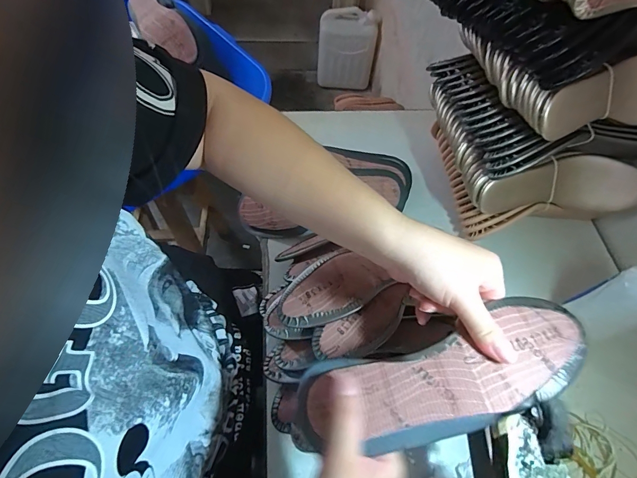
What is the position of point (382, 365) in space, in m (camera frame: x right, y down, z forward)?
(0.053, 0.103, 0.301)

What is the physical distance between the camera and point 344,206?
1.008 ft

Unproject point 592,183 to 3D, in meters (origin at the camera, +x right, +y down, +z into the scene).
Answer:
(0.370, -0.075, 0.497)

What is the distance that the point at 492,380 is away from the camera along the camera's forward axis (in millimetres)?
275

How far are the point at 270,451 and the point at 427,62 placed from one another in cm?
160.8

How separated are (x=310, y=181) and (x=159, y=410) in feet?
0.689

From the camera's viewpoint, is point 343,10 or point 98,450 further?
point 343,10

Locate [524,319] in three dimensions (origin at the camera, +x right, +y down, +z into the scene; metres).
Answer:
(0.171, 0.066, 0.305)

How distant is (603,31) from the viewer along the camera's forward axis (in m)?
0.313

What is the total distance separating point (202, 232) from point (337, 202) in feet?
3.149

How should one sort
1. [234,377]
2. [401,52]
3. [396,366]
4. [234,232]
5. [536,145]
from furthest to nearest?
[401,52], [234,232], [234,377], [536,145], [396,366]

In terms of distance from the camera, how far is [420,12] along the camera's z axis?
145.3cm

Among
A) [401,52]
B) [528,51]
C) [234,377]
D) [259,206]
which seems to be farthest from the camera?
[401,52]

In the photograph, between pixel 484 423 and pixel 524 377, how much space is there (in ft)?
0.154

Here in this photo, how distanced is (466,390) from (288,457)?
23.5 cm

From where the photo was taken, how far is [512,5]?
0.365 m

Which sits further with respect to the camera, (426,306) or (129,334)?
(426,306)

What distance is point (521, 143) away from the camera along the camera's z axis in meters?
0.417

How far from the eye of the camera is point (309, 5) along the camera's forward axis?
1.944 meters

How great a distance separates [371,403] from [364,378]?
0.019 m

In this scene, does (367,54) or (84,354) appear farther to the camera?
(367,54)

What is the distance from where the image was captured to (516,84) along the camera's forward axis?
1.324 ft

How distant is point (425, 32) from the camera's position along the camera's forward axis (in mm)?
1477
